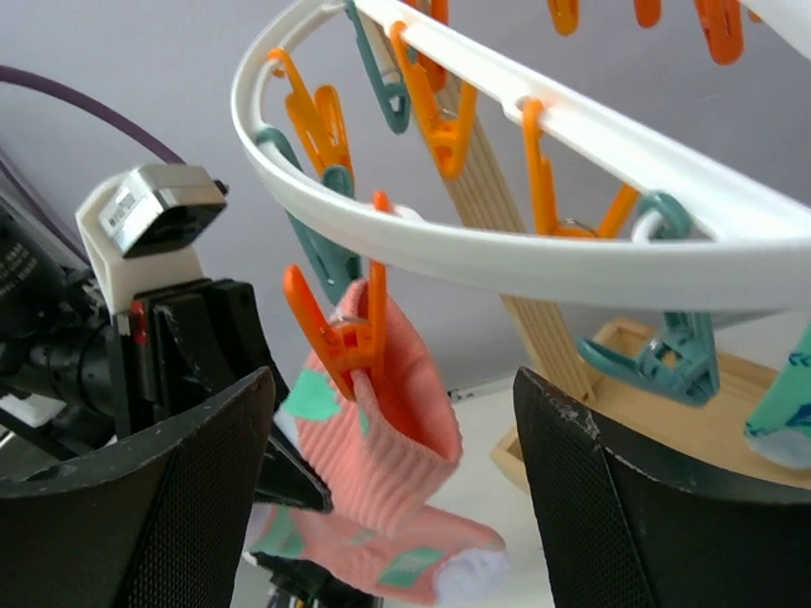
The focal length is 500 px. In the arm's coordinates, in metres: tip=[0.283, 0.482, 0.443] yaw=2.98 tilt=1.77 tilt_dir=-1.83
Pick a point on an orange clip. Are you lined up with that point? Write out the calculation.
Orange clip: at (336, 336)
Spot straight below the gripper: (426, 424)
Gap right in the image ≈ -0.014 m
Gap up in the image ≈ 0.013 m
Image right, in the arm's axes = (cos(yaw), sin(yaw)) = (cos(2.98), sin(2.98)) = (-0.987, 0.161)
Image up, in the arm's axes = (-sin(yaw), cos(yaw)) = (-0.161, -0.987)
Move = gap right * image right + gap up * image up = -0.014 * (-0.987, 0.161) + 0.013 * (-0.161, -0.987) = (0.012, -0.015) m
Goal = tip + move = (0.283, 0.482) + (0.012, -0.015) = (0.295, 0.467) m
Distance to move = sqrt(0.012^2 + (-0.015)^2) = 0.019 m
Lined up (within 0.02 m)? 0.019 < 0.02, so yes
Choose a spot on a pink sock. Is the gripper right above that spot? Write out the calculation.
Pink sock: at (393, 443)
Spot straight below the gripper: (426, 424)
Gap right in the image ≈ -0.012 m
Gap up in the image ≈ -0.004 m
Image right, in the arm's axes = (cos(yaw), sin(yaw)) = (cos(2.98), sin(2.98)) = (-0.987, 0.161)
Image up, in the arm's axes = (-sin(yaw), cos(yaw)) = (-0.161, -0.987)
Move = gap right * image right + gap up * image up = -0.012 * (-0.987, 0.161) + (-0.004) * (-0.161, -0.987) = (0.012, 0.002) m
Goal = tip + move = (0.283, 0.482) + (0.012, 0.002) = (0.295, 0.484) m
Distance to move = sqrt(0.012^2 + 0.002^2) = 0.012 m
Lined up (within 0.02 m)? 0.012 < 0.02, so yes
